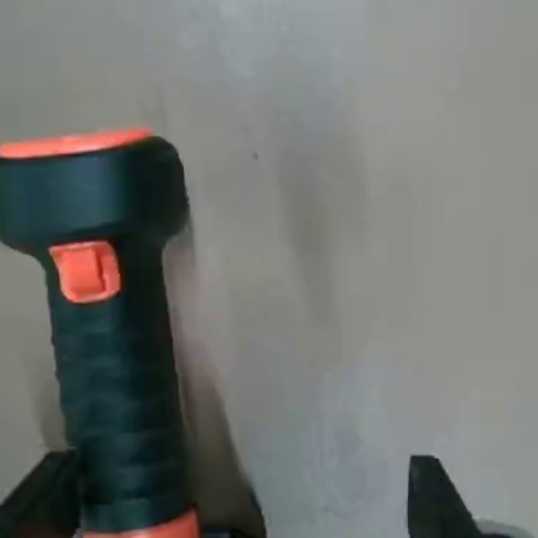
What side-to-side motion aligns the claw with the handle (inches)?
1.6 inches left
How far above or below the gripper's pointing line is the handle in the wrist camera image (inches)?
2.8 inches up
